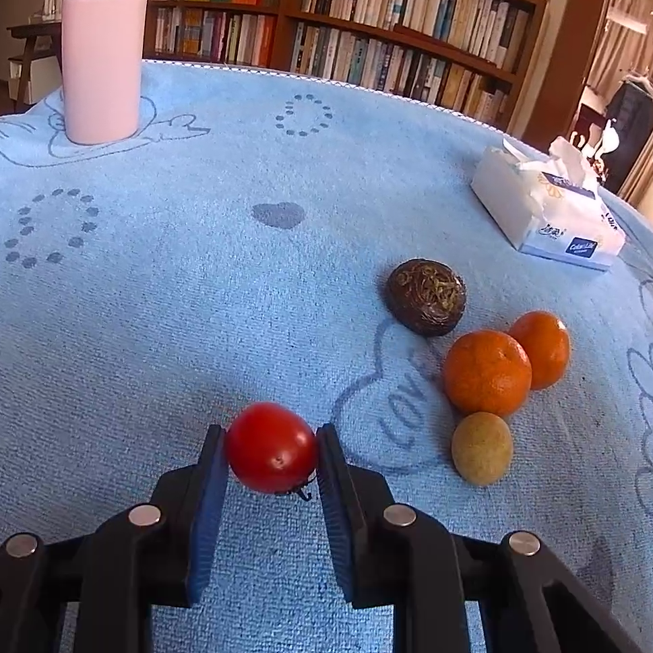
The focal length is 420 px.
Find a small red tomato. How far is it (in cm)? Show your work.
Position in the image: (269, 444)
Edges: (232, 424), (309, 475)
Size in pixels = √((309 - 232)² + (475 - 424)²) = 92 px
Actual size ≈ 2.5 cm
Depth = focal length · actual size / size in pixels = 420 · 2.5 / 92 = 11.4 cm
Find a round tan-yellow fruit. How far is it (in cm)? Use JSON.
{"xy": [483, 444], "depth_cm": 13.3}
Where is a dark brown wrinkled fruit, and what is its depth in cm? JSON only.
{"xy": [423, 292], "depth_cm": 18.0}
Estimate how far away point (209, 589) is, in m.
0.10
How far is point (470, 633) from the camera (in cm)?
9.5
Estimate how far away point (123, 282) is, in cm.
17.5
